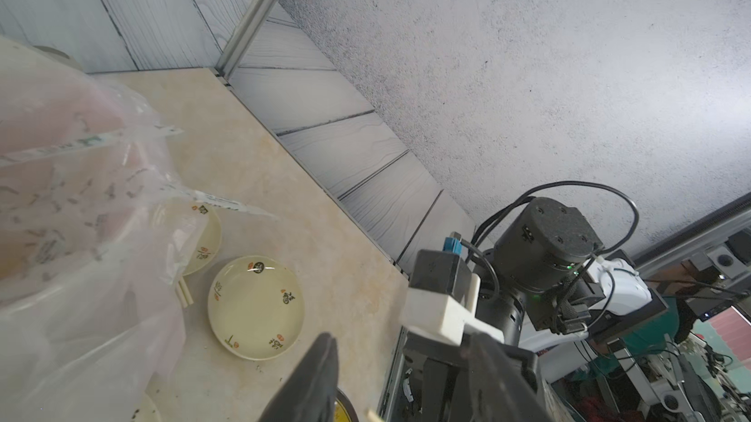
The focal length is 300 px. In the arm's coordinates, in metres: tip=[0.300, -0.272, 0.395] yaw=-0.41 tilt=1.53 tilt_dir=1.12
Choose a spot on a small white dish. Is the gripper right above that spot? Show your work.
Small white dish: pixel (255, 307)
Where the gripper would land: below the picture
Error right in the picture ≈ 0.051 m
Error up in the picture ≈ 0.244 m
Picture right, in the arm's axes = (cos(yaw), sin(yaw)) = (cos(-0.41), sin(-0.41)) = (0.917, -0.399)
Picture up, in the arm's axes = (-sin(yaw), cos(yaw)) = (0.399, 0.917)
Move = error right * picture right + error up * picture up = 0.051 * (0.917, -0.399) + 0.244 * (0.399, 0.917) = (0.144, 0.203) m
New position = tip + move = (0.300, -0.272) + (0.144, 0.203) = (0.444, -0.069) m
Length of the move = sqrt(0.144^2 + 0.203^2) = 0.249 m
Lined up (within 0.02 m)? 0.249 >= 0.02, so no
